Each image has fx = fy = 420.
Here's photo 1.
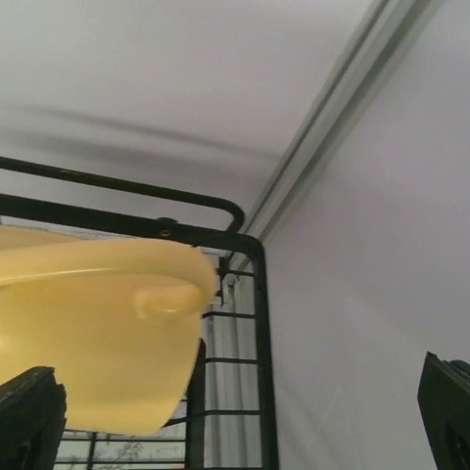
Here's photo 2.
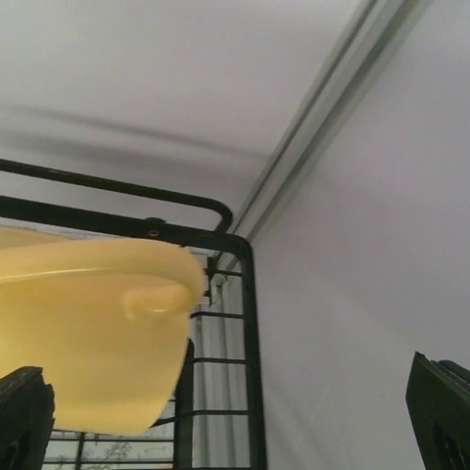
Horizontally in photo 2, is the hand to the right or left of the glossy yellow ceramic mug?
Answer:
right
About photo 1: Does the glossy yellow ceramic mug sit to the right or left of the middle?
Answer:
left
